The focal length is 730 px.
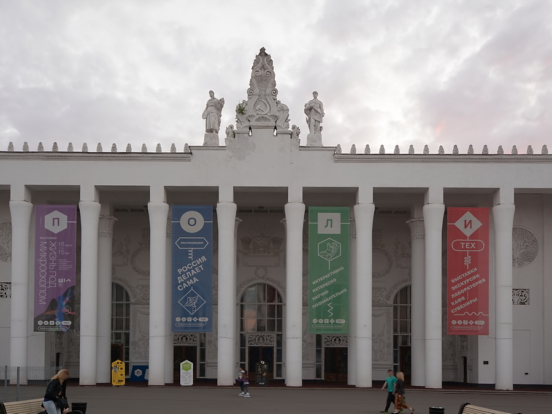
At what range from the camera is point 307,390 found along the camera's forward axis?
29534 mm

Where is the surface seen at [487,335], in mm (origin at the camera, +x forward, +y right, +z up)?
(32090, 9314, -5678)

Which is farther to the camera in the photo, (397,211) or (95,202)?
(397,211)

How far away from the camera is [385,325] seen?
119ft

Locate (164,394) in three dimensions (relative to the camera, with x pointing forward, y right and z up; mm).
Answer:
(27136, -4197, -7037)

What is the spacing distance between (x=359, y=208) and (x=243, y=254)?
8082mm

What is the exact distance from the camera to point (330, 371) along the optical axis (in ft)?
118

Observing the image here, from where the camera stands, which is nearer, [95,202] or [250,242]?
[95,202]

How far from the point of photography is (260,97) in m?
31.6

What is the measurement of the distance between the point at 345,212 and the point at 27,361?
15130 millimetres

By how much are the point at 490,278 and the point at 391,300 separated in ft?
18.8

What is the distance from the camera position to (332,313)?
3114 centimetres

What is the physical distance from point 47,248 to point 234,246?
26.4 ft

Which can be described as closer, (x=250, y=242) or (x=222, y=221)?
(x=222, y=221)

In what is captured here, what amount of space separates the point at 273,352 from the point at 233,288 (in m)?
6.33

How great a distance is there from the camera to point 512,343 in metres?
31.7

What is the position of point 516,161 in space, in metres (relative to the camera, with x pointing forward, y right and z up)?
(31.18, 10.28, 1.97)

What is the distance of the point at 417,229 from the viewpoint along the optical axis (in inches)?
1316

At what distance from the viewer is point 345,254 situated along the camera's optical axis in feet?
103

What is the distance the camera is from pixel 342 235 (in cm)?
3137

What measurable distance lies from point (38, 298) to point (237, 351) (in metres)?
10.1
